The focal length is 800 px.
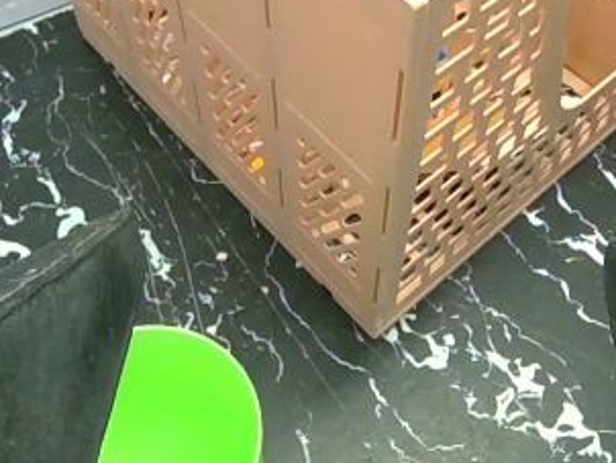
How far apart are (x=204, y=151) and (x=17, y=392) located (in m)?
0.428

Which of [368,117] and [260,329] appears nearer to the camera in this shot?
[368,117]

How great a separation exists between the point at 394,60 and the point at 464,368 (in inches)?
9.77

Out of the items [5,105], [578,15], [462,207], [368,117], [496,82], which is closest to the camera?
[368,117]

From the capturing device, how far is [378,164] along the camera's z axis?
336 mm

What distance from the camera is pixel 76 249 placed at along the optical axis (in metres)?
0.126

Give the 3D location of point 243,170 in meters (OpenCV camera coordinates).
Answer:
(-0.038, -0.037, 0.483)

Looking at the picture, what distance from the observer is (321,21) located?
29.9 cm

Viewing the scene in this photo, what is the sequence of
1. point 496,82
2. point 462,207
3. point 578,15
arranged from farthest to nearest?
point 578,15 → point 462,207 → point 496,82

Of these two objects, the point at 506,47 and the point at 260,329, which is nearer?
the point at 506,47

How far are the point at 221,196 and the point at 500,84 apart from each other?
0.778 ft

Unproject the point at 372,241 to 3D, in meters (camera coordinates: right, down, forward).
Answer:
(0.032, 0.004, 0.391)

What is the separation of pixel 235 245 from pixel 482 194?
0.161 m

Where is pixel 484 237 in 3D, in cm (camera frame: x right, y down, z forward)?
(11.2, 0.4, 50.3)

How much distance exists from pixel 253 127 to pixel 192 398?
167 millimetres

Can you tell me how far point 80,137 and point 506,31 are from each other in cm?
34.1

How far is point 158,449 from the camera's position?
320mm

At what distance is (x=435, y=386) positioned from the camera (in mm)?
466

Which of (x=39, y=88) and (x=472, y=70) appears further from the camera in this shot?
(x=39, y=88)

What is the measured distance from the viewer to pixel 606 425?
452 millimetres

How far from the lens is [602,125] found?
0.526m

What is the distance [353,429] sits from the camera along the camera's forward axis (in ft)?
1.496

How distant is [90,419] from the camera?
0.434ft
